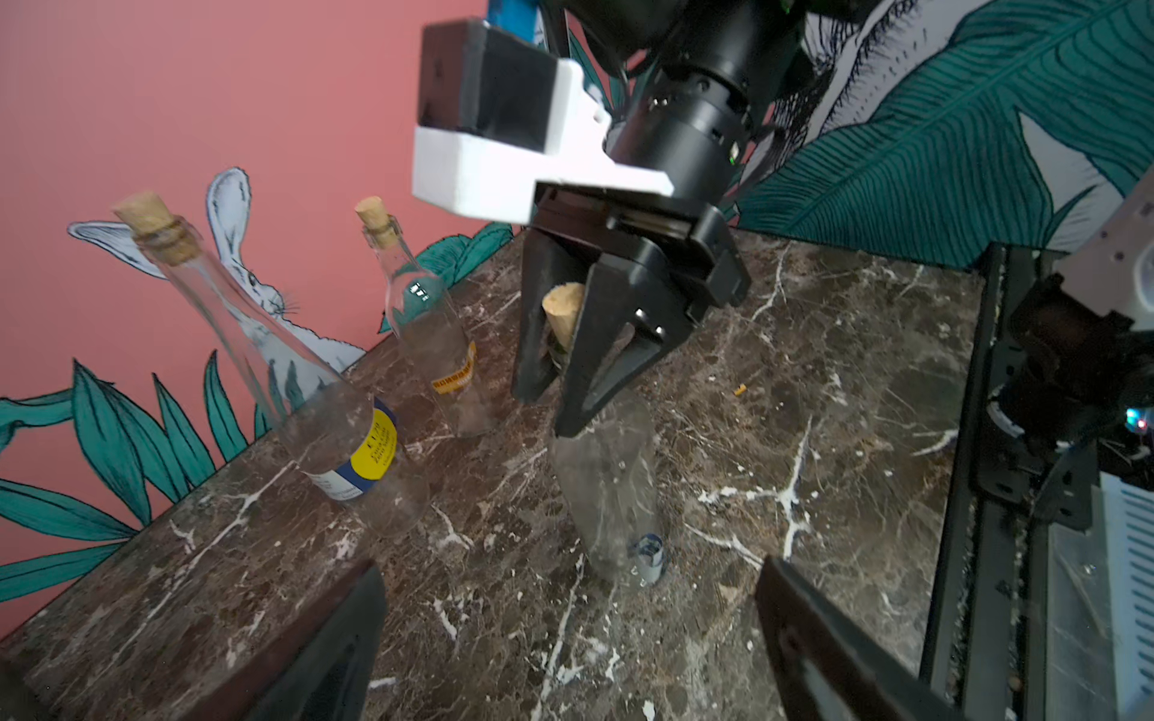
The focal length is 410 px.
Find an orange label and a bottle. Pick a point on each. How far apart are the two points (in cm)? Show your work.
Orange label: at (454, 381), depth ≈ 43.2 cm
Bottle: at (439, 349), depth ≈ 40.6 cm
Difference in the image plane ≈ 3.3 cm
Depth difference = 43.2 - 40.6 = 2.6 cm
Distance = √(difference in the image plane² + depth difference²) = √(3.3² + 2.6²) = 4.2 cm
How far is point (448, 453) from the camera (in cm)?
48.9
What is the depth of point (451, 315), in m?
0.410
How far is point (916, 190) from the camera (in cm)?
58.3
